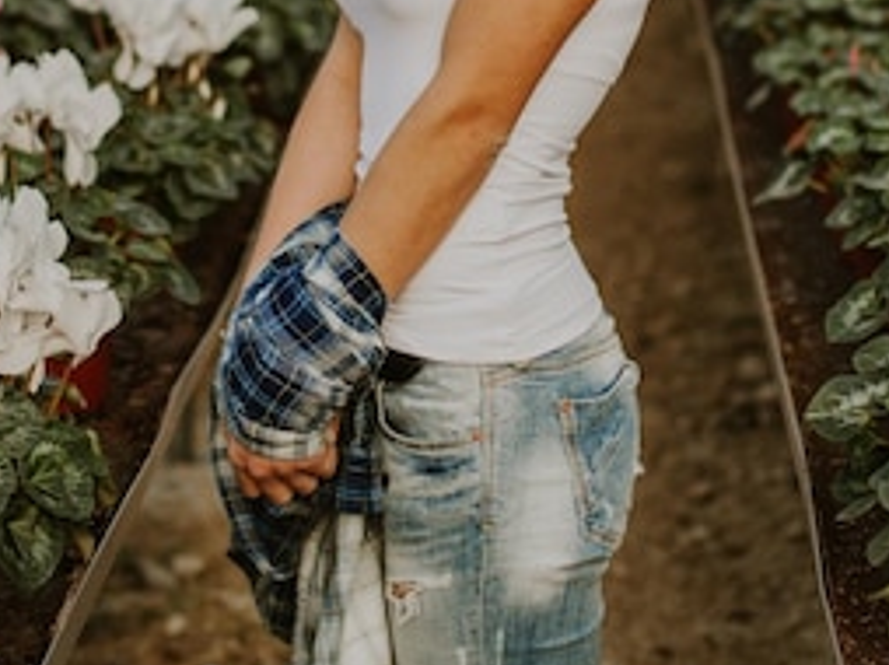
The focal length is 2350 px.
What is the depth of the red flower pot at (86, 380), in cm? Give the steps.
Opposite edges: (95, 347), (95, 412)
Physical size: about 7.6 cm
Apparent size = 412 - 347 = 65 px
Distance from the camera = focal length * physical size / apparent size = 2350 * 7.6 / 65 = 274.8 cm
